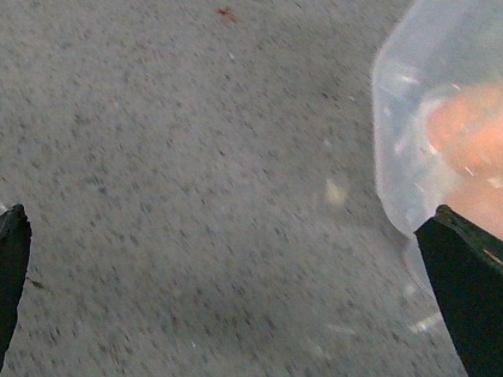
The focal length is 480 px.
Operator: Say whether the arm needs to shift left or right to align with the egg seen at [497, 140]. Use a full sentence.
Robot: Relative to the end effector, the egg seen at [497, 140] falls on the right.
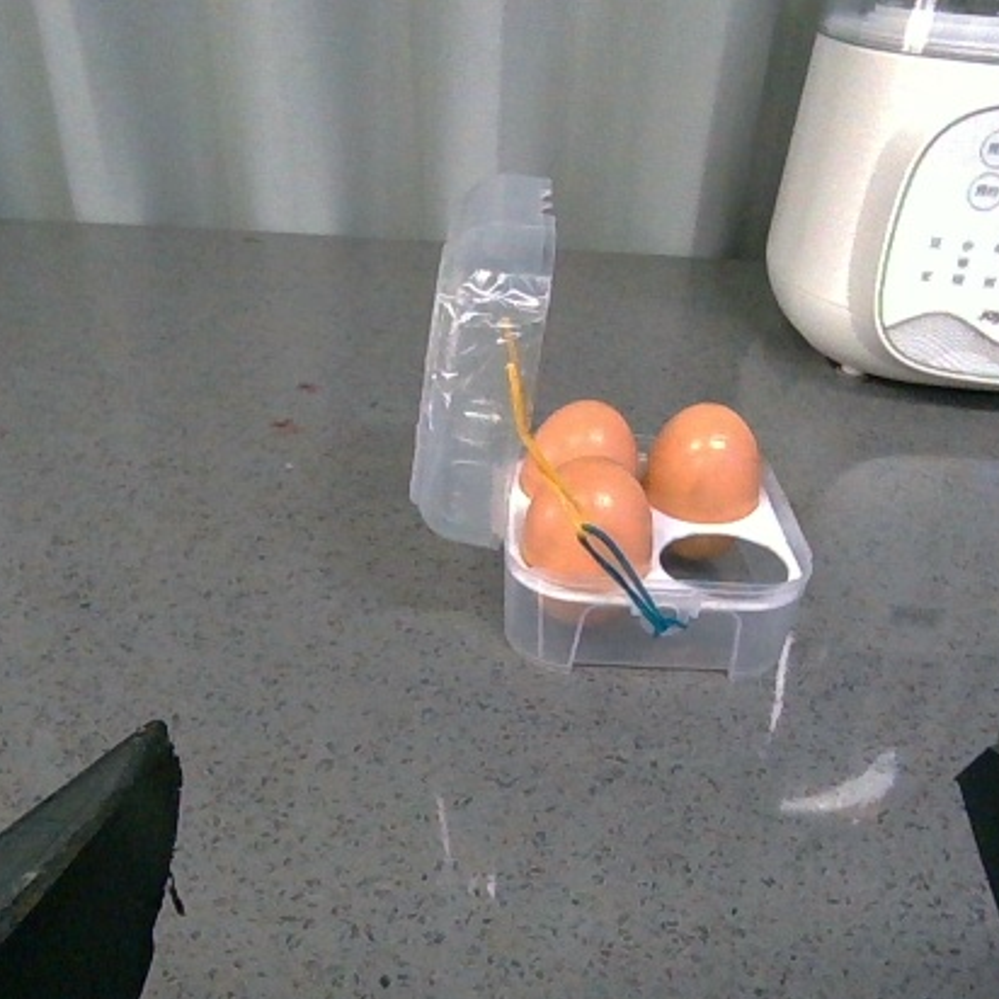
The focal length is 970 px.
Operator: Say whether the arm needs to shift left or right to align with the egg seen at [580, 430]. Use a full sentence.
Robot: Relative to the end effector, the egg seen at [580, 430] falls on the right.
